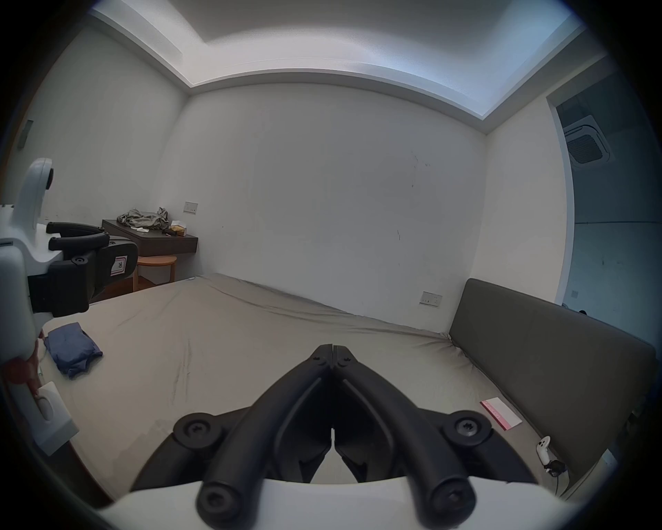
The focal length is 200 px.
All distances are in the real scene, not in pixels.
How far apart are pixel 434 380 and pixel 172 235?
1995 millimetres

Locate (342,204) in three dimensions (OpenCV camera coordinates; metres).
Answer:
(0.084, -0.438, 1.362)

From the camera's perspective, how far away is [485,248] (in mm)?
1178

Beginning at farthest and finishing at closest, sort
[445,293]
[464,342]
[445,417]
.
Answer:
[445,293] > [464,342] > [445,417]

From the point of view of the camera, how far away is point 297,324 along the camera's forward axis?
102.8cm

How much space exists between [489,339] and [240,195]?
2031mm

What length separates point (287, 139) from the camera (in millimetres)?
1342

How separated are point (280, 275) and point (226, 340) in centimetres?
79.3

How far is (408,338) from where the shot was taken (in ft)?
3.855

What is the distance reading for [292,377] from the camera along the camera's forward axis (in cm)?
7.6

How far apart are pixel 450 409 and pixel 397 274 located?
0.980 meters

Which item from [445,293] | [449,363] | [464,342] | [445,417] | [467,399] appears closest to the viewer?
[445,417]

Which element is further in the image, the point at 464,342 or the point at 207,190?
the point at 207,190

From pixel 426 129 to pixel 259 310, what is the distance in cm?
183.8

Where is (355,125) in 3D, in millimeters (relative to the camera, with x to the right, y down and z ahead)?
(201, -1108, 1288)

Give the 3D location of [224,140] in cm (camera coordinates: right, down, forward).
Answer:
(-96.2, -113.4, 138.0)

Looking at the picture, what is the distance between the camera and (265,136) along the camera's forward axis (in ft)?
4.435

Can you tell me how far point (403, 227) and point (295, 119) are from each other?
1.243 m

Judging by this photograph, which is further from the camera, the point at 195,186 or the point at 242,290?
the point at 195,186

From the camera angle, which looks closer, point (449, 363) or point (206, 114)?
point (449, 363)

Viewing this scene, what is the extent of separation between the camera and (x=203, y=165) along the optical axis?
1418 millimetres

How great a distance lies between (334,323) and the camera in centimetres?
116.5

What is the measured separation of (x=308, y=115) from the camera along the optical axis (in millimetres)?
1306
